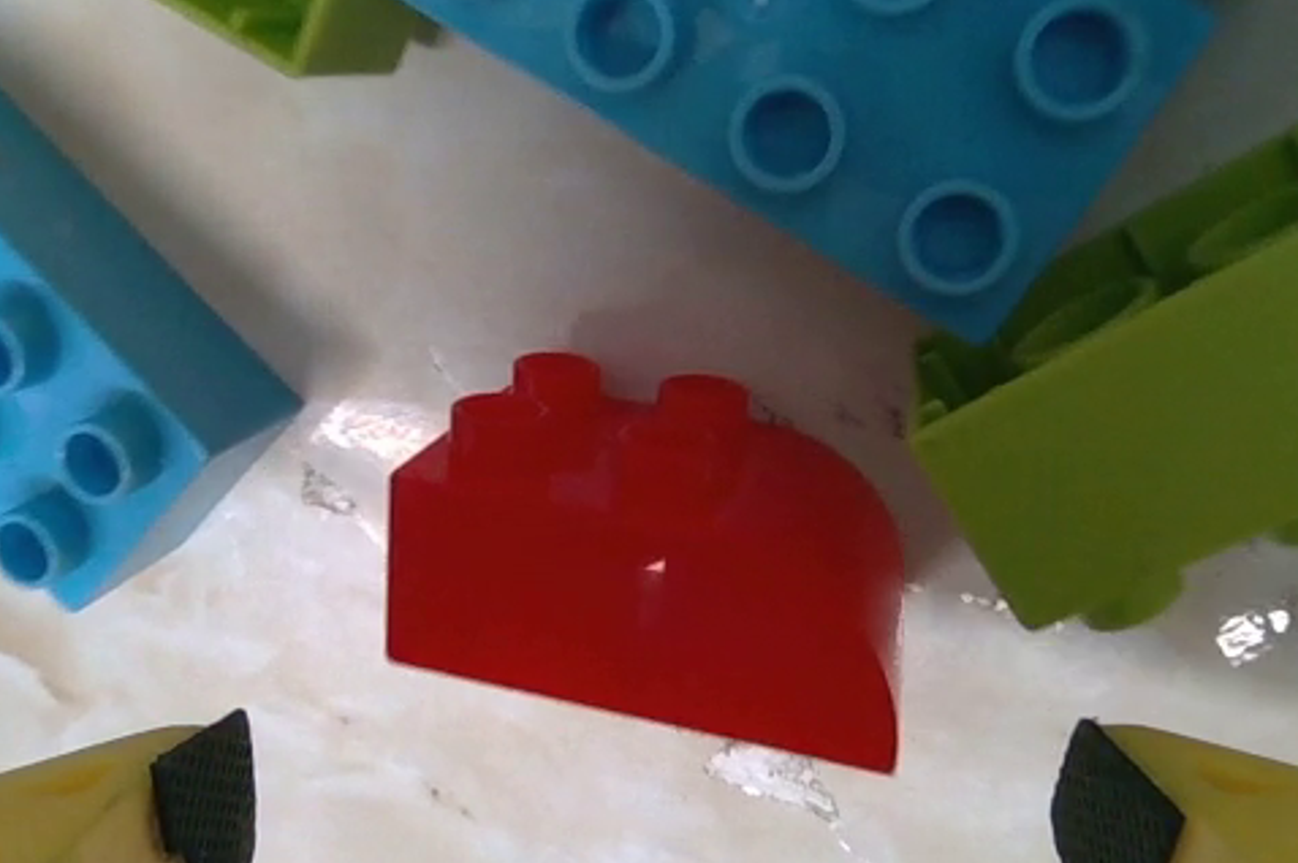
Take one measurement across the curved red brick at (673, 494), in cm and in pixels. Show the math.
Actual span ≈ 3.5 cm
Opposite edges: (623, 714), (701, 375)
Span in the image = √((701 − 623)² + (714 − 375)²) = 348 px
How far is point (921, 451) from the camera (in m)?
0.084
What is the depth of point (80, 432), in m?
0.114
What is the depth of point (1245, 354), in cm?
7.7
